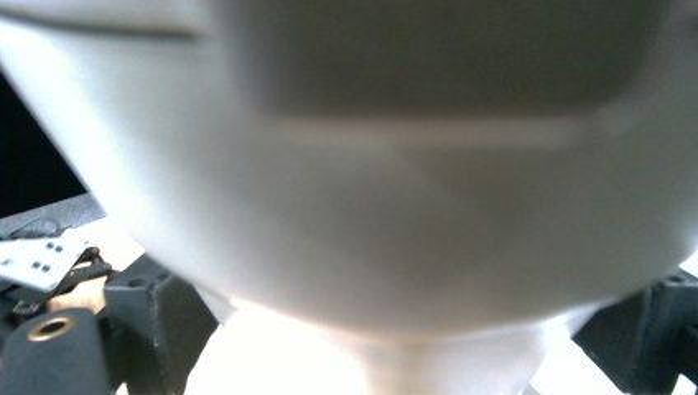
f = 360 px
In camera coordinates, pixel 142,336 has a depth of 6.8 centimeters.
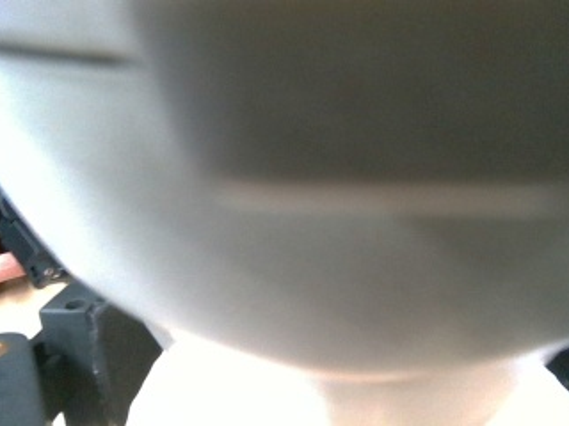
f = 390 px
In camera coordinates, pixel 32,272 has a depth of 32.5 centimeters.
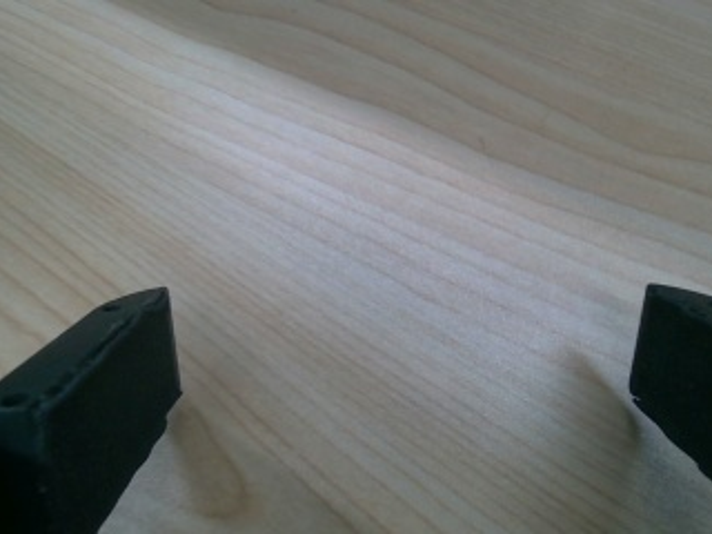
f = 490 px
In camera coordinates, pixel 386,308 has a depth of 10.8 centimeters.
